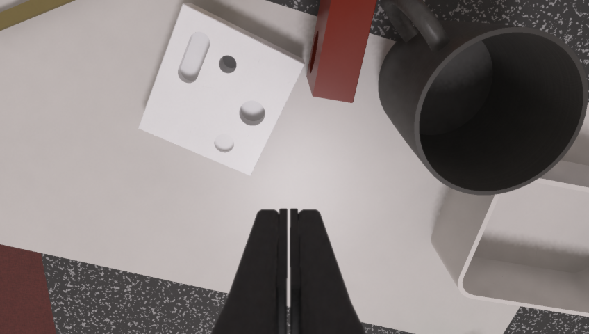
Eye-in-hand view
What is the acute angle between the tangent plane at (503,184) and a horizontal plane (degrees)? approximately 90 deg
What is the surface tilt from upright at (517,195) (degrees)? approximately 90 deg
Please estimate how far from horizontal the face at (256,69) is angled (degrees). approximately 0 deg
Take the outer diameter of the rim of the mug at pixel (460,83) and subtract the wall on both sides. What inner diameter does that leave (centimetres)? approximately 8.3 cm
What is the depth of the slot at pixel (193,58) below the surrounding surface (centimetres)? approximately 0.9 cm
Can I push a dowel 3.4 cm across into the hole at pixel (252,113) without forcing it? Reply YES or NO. NO
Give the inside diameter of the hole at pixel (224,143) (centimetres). approximately 1.4 cm
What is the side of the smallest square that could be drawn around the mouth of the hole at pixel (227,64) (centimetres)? approximately 1.2 cm
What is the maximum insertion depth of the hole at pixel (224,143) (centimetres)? approximately 0.3 cm
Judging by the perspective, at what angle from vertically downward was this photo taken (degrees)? approximately 23 deg
